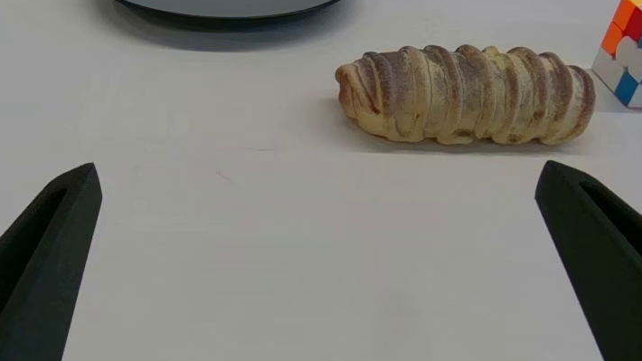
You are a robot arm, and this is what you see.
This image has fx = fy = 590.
Q: Where along the depth axis is the bread @ (466, 93), counting from the camera in centimetres? Answer in a sentence.
A: The z-distance from the camera to the bread @ (466, 93) is 32.3 cm.
Q: How wide is the bread @ (466, 93), for grasping purposes in centimetres? Answer in a sentence.
A: From the image, the width of the bread @ (466, 93) is estimated at 5.7 cm.
Q: Please tell me how long the bread @ (466, 93) is. [centimetres] Answer in a sentence.
A: In the real world, the longest dimension of the bread @ (466, 93) is about 14.5 cm.
